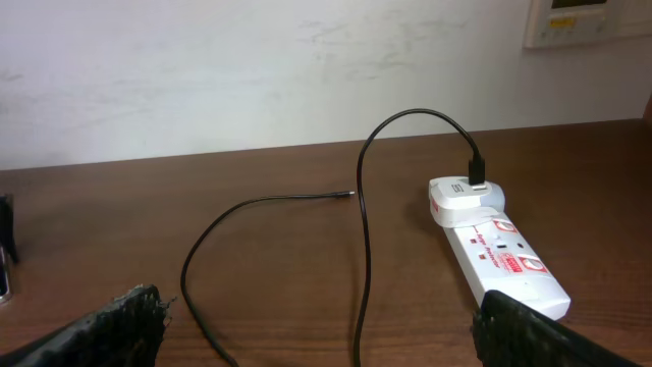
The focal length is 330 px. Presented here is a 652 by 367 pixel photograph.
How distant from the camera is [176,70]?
55.8cm

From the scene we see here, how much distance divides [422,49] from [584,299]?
0.413m

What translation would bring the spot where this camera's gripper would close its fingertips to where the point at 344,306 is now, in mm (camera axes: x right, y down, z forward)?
(20, 79, 207)

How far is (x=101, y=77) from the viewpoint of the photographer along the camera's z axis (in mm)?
564

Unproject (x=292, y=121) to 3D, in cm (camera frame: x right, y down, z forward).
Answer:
(-5.5, -11.0, 60.2)

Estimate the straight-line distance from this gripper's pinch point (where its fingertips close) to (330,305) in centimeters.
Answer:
22.3

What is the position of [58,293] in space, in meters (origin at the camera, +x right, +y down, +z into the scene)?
(-0.282, 0.118, 0.348)

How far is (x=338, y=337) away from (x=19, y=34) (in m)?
0.674

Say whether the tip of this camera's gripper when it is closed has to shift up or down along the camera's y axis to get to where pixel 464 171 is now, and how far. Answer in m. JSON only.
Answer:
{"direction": "up", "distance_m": 0.051}

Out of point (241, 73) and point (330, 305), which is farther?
point (241, 73)

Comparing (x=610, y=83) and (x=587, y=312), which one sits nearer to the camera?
(x=587, y=312)

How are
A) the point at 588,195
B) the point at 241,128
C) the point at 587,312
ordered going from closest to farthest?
the point at 587,312 < the point at 588,195 < the point at 241,128

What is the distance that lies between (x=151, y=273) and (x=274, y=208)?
0.165 metres

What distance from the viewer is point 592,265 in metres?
0.313

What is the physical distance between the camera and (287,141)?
62.2 cm

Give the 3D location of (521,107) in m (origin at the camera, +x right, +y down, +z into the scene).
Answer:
(0.353, -0.133, 0.586)

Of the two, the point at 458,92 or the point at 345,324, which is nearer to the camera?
the point at 345,324

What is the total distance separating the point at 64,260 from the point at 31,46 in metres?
0.388

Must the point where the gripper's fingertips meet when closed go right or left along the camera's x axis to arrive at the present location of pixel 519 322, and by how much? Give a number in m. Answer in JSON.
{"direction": "right", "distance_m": 0.046}

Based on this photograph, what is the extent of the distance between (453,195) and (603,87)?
0.452m

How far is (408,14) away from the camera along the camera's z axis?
0.513 meters

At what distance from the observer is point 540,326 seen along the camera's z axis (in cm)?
7.0

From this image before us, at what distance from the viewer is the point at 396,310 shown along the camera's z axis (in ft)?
0.960

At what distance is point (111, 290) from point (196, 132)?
13.32 inches

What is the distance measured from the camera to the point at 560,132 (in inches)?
22.69

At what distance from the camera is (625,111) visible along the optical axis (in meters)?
0.587

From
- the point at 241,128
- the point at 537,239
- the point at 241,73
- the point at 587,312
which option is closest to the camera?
the point at 587,312
